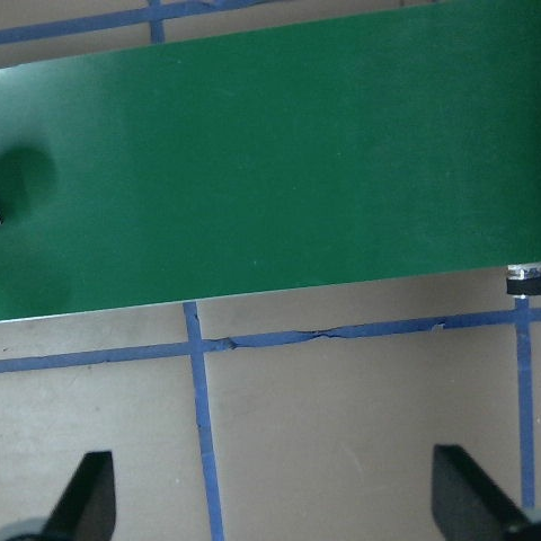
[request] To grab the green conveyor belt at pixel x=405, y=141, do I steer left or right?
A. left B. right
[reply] B.
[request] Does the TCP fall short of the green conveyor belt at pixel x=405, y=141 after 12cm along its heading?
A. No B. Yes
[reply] B.
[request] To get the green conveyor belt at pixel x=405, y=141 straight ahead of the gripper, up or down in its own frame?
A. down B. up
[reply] B.
